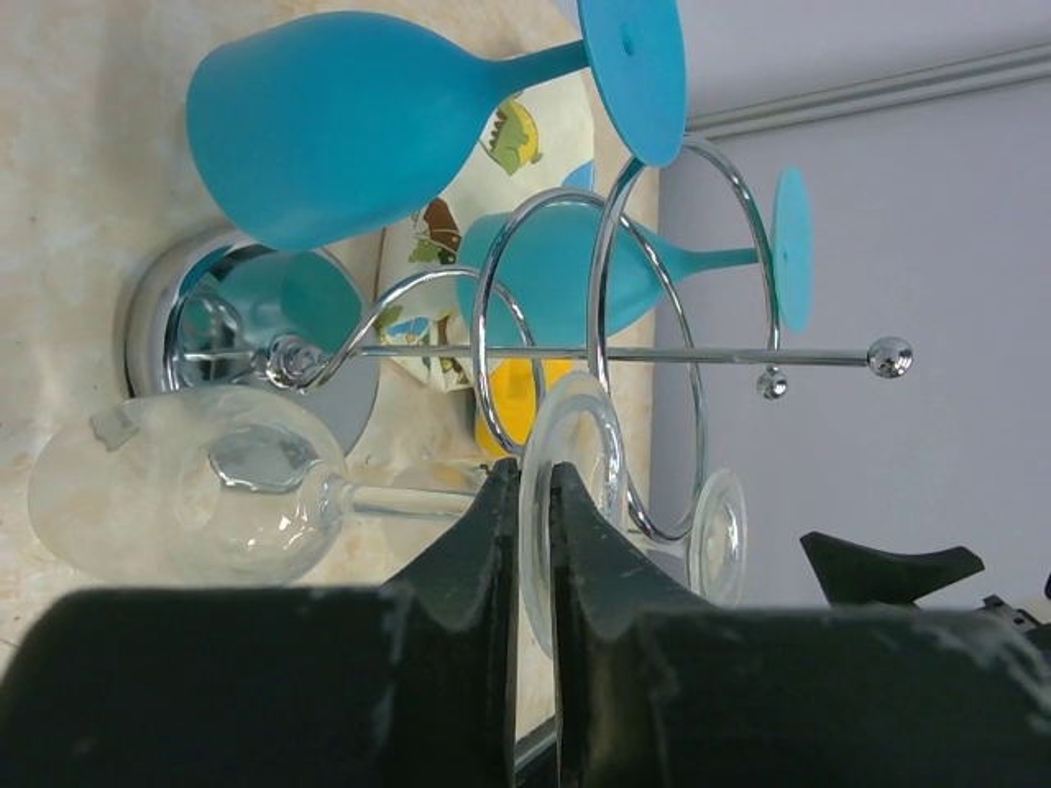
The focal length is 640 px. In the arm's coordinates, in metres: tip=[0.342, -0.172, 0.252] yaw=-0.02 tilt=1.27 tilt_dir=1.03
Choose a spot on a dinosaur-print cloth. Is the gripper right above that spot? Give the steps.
Dinosaur-print cloth: pixel (534, 146)
Spot straight below the gripper: (304, 473)
Error right in the image ~ 0.273 m
Error up in the image ~ 0.248 m
Image right, in the arm's axes = (cos(yaw), sin(yaw)) = (cos(-0.02), sin(-0.02)) = (1.000, -0.020)
Image up, in the arm's axes = (-sin(yaw), cos(yaw)) = (0.020, 1.000)
Move = error right * image right + error up * image up = 0.273 * (1.000, -0.020) + 0.248 * (0.020, 1.000) = (0.278, 0.243) m
Goal = tip + move = (0.342, -0.172) + (0.278, 0.243) = (0.620, 0.071) m
Length of the move = sqrt(0.278**2 + 0.243**2) = 0.369 m
Lined up (within 0.02 m)? 0.369 >= 0.02, so no
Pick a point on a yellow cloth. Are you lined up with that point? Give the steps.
Yellow cloth: pixel (513, 378)
Spot straight below the gripper: (304, 473)
Error right in the image ~ 0.259 m
Error up in the image ~ 0.064 m
Image right, in the arm's axes = (cos(yaw), sin(yaw)) = (cos(-0.02), sin(-0.02)) = (1.000, -0.020)
Image up, in the arm's axes = (-sin(yaw), cos(yaw)) = (0.020, 1.000)
Move = error right * image right + error up * image up = 0.259 * (1.000, -0.020) + 0.064 * (0.020, 1.000) = (0.260, 0.059) m
Goal = tip + move = (0.342, -0.172) + (0.260, 0.059) = (0.602, -0.113) m
Length of the move = sqrt(0.260**2 + 0.059**2) = 0.267 m
Lined up (within 0.02 m)? 0.267 >= 0.02, so no
